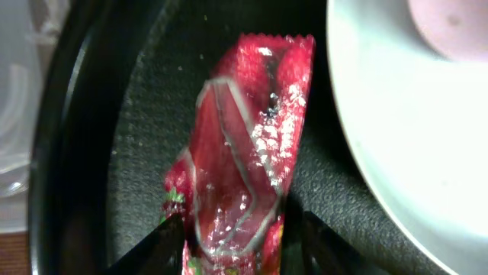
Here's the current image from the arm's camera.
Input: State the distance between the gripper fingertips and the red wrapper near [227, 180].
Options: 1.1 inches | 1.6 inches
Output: 1.1 inches
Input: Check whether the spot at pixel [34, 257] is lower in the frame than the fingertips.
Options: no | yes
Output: yes
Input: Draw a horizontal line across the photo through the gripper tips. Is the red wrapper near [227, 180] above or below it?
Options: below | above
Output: above
